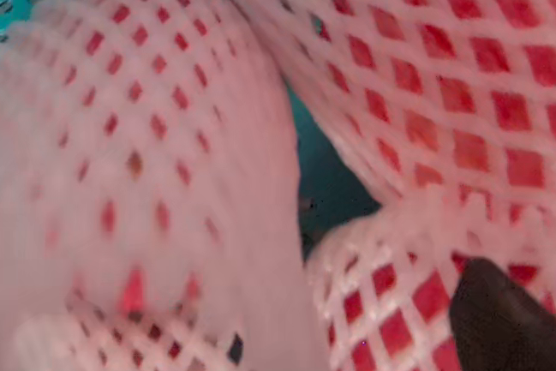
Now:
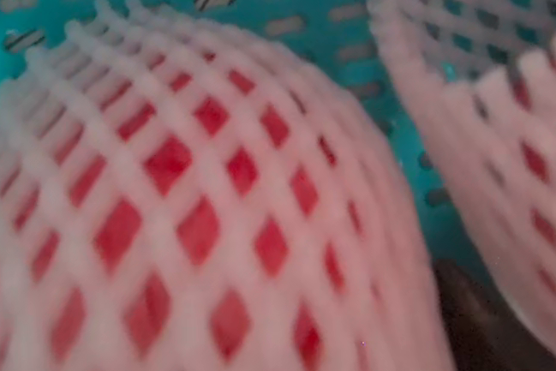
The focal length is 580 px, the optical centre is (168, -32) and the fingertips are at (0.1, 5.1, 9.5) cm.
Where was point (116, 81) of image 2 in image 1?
[59, 12]
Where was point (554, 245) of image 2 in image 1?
[308, 57]
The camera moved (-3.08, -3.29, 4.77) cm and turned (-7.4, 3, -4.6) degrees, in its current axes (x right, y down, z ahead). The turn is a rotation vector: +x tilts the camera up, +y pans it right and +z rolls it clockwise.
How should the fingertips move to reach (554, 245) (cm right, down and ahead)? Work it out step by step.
In image 1: (308, 57)
Lens distortion: small
Without the rotation = (308, 57) rotated by (7.4, -3, 4.6) degrees = (270, -10)
Shift in x = 270 − 554 = -284 px
Pixels from centre = 270 − 168 = 102 px
Depth = (focal length × move right − pixels from centre × move ahead) ÷ shift = (580 × (-3.08) − 102 × 4.77) ÷ (-284) = (-1786.4 − 486.54) ÷ (-284) = -2272.94 ÷ (-284) = 8.0 cm
Right of the camera ≈ 5.4 cm
Down from the camera ≈ 3.6 cm
Offset = (right, down, depth) − fingertips = (5.4, 3.6, 8.0) − (0.1, 5.1, 9.5) = (5.3, -1.5, -1.5) cm
Would closing now pinch that exact spot? no
